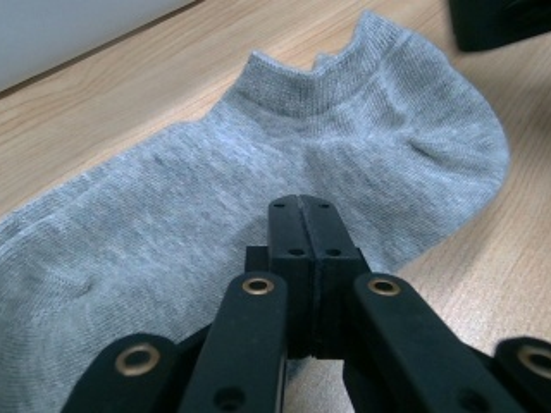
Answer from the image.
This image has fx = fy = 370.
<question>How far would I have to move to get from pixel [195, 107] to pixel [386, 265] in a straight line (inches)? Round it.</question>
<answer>4 in</answer>
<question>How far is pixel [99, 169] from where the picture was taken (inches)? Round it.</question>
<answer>4 in</answer>
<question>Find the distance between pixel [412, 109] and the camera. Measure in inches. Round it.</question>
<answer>5 in</answer>
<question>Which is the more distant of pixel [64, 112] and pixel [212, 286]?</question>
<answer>pixel [64, 112]</answer>
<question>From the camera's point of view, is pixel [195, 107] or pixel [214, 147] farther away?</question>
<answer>pixel [195, 107]</answer>
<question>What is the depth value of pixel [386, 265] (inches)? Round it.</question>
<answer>4 in</answer>
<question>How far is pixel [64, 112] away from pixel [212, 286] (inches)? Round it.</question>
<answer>3 in</answer>
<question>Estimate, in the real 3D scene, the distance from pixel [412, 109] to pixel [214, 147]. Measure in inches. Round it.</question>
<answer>3 in</answer>
